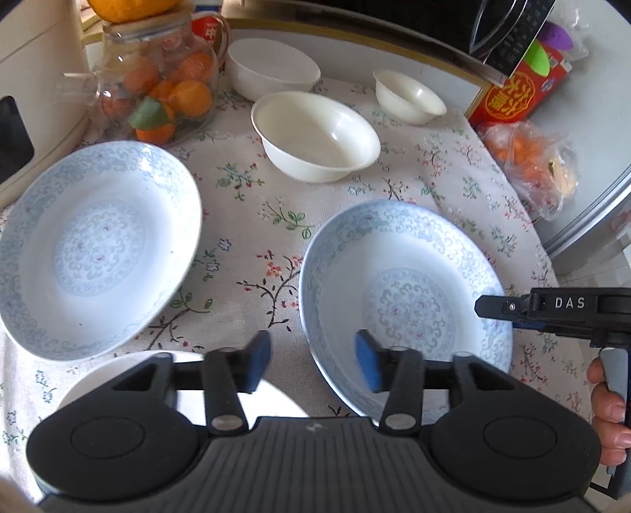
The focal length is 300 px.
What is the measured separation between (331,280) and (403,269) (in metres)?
0.064

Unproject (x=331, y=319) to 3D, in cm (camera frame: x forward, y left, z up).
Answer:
(19.1, -1.2, -3.4)

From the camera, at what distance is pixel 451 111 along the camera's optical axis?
1.348ft

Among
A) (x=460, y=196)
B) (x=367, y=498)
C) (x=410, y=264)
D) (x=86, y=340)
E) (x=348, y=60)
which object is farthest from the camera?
(x=348, y=60)

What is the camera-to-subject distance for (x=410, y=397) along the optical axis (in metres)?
0.069

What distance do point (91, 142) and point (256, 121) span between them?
0.177 metres

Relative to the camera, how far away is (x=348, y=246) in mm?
214

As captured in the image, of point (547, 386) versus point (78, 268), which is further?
point (547, 386)

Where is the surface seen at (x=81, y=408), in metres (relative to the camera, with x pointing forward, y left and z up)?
(0.050, 0.059, -0.036)

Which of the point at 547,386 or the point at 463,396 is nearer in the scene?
the point at 463,396

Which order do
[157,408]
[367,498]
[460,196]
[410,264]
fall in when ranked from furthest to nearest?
[460,196] > [410,264] > [157,408] > [367,498]

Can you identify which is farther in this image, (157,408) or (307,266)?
(307,266)

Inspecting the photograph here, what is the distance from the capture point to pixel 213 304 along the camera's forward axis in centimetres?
17.5

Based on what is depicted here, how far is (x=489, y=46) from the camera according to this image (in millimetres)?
289

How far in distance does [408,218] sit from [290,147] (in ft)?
0.419

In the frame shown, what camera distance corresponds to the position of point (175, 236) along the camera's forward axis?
18.7cm

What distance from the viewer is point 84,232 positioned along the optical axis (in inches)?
6.77

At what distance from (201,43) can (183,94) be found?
5.7 centimetres

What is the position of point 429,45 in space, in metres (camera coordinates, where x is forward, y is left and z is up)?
(0.387, -0.212, 0.402)

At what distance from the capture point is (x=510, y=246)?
0.937ft

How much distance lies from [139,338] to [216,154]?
0.163 metres

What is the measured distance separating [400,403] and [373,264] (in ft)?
0.524

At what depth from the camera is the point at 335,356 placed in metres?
0.174
